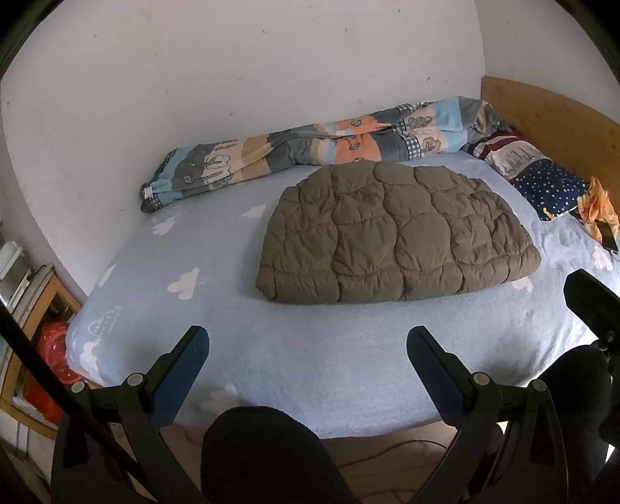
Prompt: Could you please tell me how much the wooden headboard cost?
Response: I'm sorry, but I can't tell the headboard's price from a photo.

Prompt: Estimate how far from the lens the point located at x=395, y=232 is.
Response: Along the camera's viewing axis, the point located at x=395, y=232 is 0.362 metres out.

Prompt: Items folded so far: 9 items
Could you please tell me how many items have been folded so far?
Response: So far, 9 items have been folded.

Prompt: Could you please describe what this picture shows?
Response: The picture shows a bed with a light blue sheet, a brownish quilted item lying on it, a patterned multicoloured cover bunched along the wall, and dark gripper parts in the foreground.

